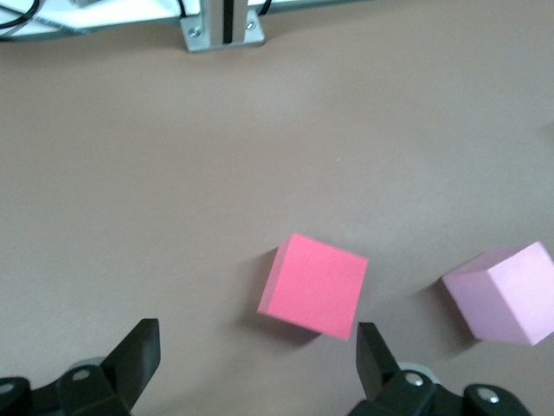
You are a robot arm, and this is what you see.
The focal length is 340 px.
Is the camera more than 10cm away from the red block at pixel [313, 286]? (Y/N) Y
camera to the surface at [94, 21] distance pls approximately 33.5cm
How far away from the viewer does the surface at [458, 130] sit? approximately 36.7cm
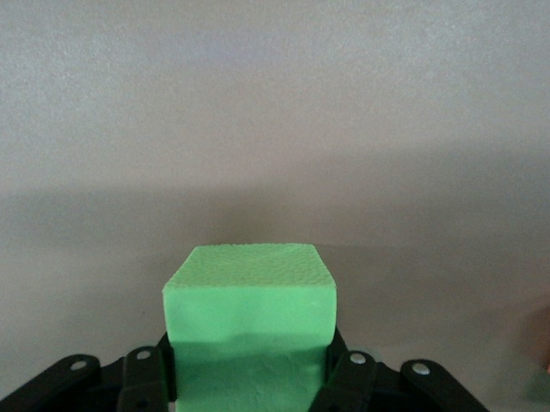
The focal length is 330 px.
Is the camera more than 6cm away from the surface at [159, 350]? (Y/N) Y
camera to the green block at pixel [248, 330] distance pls approximately 11.9cm
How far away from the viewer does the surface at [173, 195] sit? approximately 16.0cm
